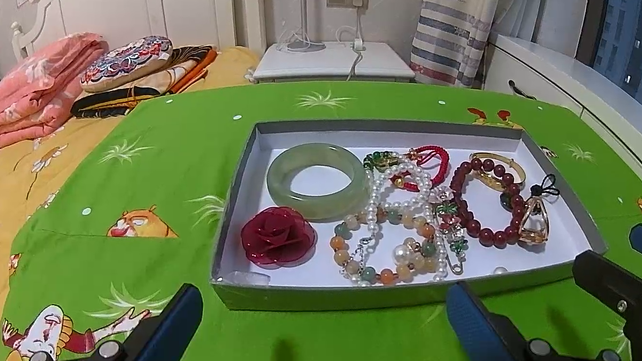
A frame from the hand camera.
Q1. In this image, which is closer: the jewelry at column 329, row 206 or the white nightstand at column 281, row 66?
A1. The jewelry.

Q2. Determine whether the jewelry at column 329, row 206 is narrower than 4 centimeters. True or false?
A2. False.

